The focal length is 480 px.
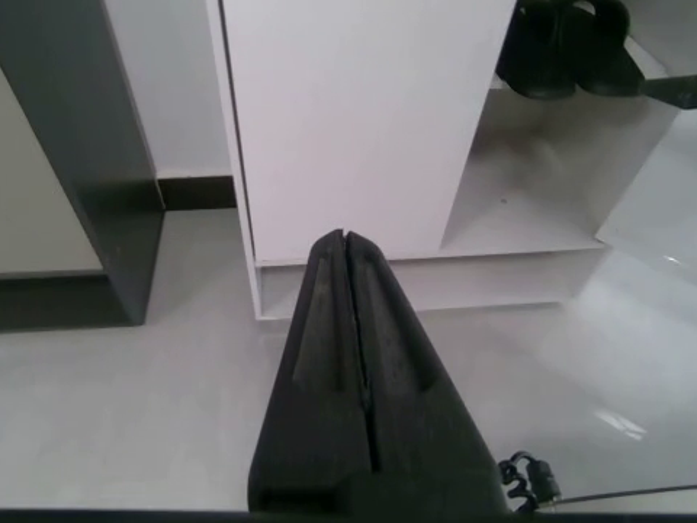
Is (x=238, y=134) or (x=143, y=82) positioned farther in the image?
(x=143, y=82)

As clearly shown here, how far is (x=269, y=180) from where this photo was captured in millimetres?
522

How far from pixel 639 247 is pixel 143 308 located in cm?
69.8

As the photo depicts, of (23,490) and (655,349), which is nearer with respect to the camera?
(23,490)

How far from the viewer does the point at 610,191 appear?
643mm

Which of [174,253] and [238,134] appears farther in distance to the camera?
[174,253]

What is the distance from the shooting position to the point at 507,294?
75.2 centimetres

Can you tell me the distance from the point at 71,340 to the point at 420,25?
630 millimetres

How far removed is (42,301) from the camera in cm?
68.2

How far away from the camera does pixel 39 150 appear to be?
45.3 centimetres

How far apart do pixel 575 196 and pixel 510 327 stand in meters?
0.214

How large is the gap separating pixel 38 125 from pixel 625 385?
810mm

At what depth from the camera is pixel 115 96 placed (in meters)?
0.637

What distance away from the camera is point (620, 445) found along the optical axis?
2.144 feet

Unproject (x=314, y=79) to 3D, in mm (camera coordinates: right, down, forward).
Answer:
(-33, -170, 442)

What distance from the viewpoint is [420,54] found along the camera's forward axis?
0.441 metres

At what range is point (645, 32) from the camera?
59.4 cm

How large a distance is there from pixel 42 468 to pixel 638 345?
0.856 metres

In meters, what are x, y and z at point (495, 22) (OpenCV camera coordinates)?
(0.128, -0.210, 0.430)

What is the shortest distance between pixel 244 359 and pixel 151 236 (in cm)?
27.2

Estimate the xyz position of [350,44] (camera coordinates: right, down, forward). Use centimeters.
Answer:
(0.1, -19.3, 42.4)
